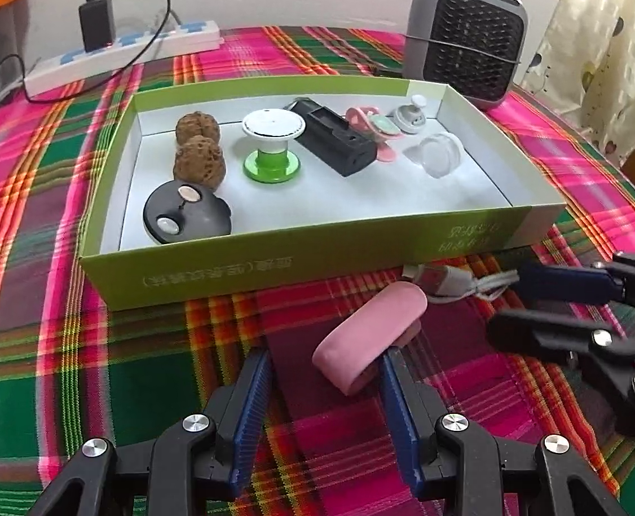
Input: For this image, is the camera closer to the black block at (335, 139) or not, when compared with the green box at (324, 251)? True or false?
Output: false
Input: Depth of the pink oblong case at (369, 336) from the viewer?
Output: 11.5 cm
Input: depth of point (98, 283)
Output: 11.4 cm
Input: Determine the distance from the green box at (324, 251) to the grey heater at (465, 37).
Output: 25.9 cm
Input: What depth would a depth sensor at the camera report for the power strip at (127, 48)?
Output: 30.3 cm
